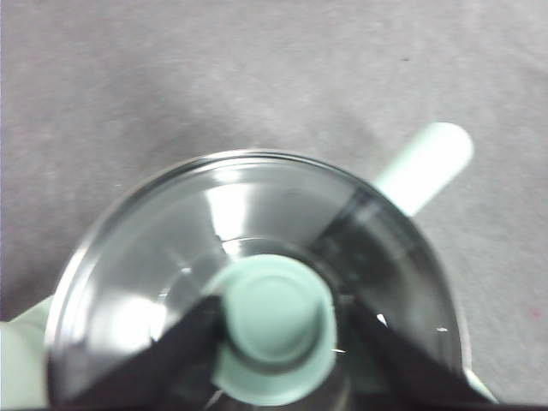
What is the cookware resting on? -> It is resting on a gray, speckled surface.
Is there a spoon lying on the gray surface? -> No, there is no spoon to be seen on the gray surface.
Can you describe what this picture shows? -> It shows a close view from above of a round, dark glass lid with a metal rim and a pale green knob, with a pale green handle sticking out to one side, on a gray surface.
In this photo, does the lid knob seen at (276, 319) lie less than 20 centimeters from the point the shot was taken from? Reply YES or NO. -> YES.
